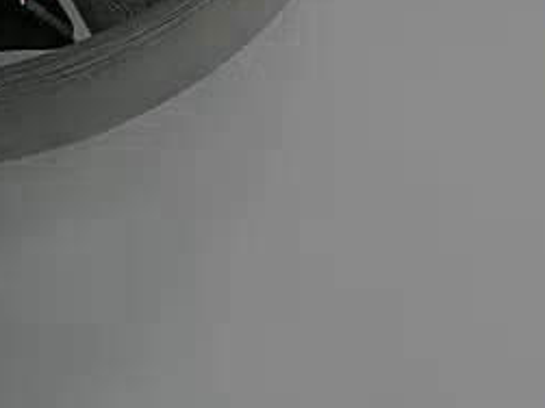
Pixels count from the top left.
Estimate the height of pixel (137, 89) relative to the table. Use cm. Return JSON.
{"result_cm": 9.4}
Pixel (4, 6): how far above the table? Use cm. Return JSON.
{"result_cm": 10.1}
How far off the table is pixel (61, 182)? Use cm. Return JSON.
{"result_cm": 0.0}
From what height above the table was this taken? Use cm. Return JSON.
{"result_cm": 20.8}
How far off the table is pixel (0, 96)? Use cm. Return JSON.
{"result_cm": 10.5}
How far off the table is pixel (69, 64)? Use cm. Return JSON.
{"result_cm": 10.5}
